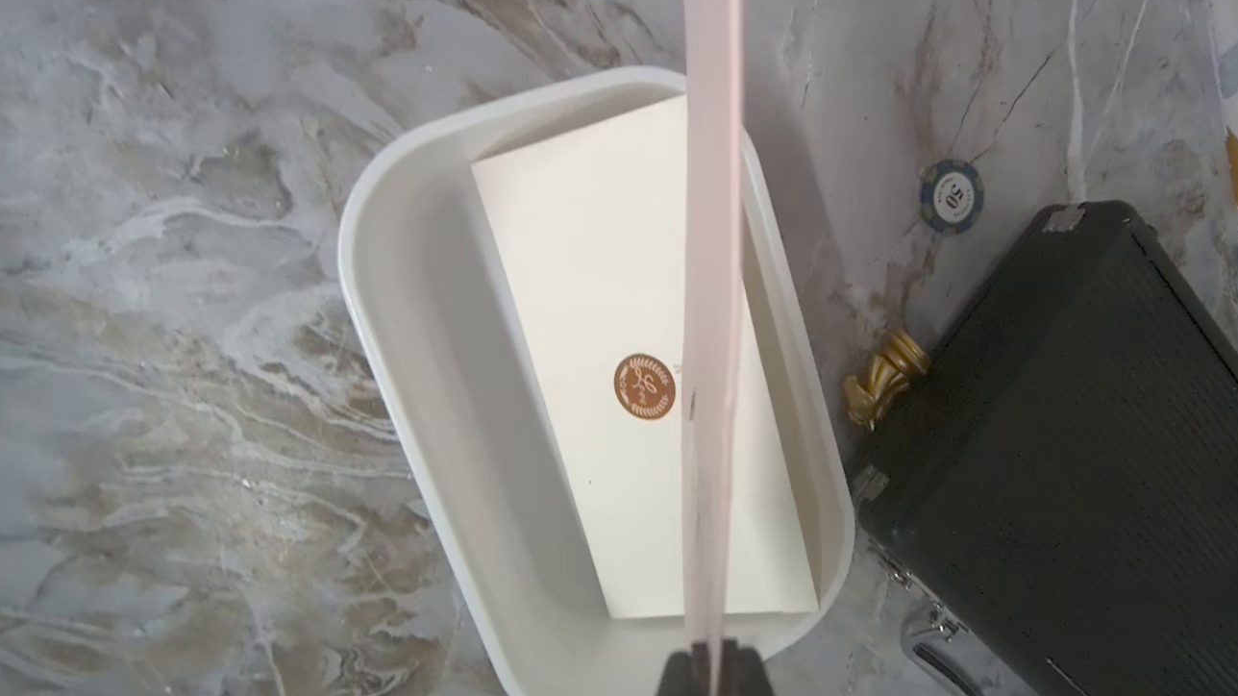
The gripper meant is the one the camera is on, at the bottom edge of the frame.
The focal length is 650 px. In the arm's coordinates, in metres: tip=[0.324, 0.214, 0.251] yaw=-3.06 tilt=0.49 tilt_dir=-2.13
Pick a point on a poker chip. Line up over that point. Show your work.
Poker chip: pixel (952, 198)
Where the gripper would land: (578, 397)
Gap right in the picture ≈ 0.208 m
Gap up in the picture ≈ 0.093 m
Picture right, in the arm's axes = (cos(yaw), sin(yaw)) = (cos(-3.06), sin(-3.06)) = (-0.997, -0.082)
Picture up, in the arm's axes = (-sin(yaw), cos(yaw)) = (0.082, -0.997)
Move = gap right × picture right + gap up × picture up = 0.208 × (-0.997, -0.082) + 0.093 × (0.082, -0.997) = (-0.200, -0.110) m
Target = tip + move = (0.324, 0.214) + (-0.200, -0.110) = (0.124, 0.104) m
Length of the move = √((-0.200)² + (-0.110)²) = 0.228 m
Lined up already (within 0.02 m)? 0.228 ≥ 0.02, so no
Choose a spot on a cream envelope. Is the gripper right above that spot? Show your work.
Cream envelope: pixel (606, 263)
Where the gripper would land: (578, 397)
Gap right in the picture ≈ 0.010 m
Gap up in the picture ≈ 0.057 m
Picture right, in the arm's axes = (cos(yaw), sin(yaw)) = (cos(-3.06), sin(-3.06)) = (-0.997, -0.082)
Picture up, in the arm's axes = (-sin(yaw), cos(yaw)) = (0.082, -0.997)
Move = gap right × picture right + gap up × picture up = 0.010 × (-0.997, -0.082) + 0.057 × (0.082, -0.997) = (-0.005, -0.058) m
Target = tip + move = (0.324, 0.214) + (-0.005, -0.058) = (0.319, 0.156) m
Length of the move = √((-0.005)² + (-0.058)²) = 0.058 m
Lined up (within 0.02 m)? 0.058 ≥ 0.02, so no
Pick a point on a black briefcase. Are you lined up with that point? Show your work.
Black briefcase: pixel (1105, 491)
Where the gripper would land: (578, 397)
Gap right in the picture ≈ 0.267 m
Gap up in the picture ≈ -0.052 m
Picture right, in the arm's axes = (cos(yaw), sin(yaw)) = (cos(-3.06), sin(-3.06)) = (-0.997, -0.082)
Picture up, in the arm's axes = (-sin(yaw), cos(yaw)) = (0.082, -0.997)
Move = gap right × picture right + gap up × picture up = 0.267 × (-0.997, -0.082) + (-0.052) × (0.082, -0.997) = (-0.270, 0.030) m
Target = tip + move = (0.324, 0.214) + (-0.270, 0.030) = (0.054, 0.244) m
Length of the move = √((-0.270)² + 0.030²) = 0.272 m
Lined up (within 0.02 m)? 0.272 ≥ 0.02, so no
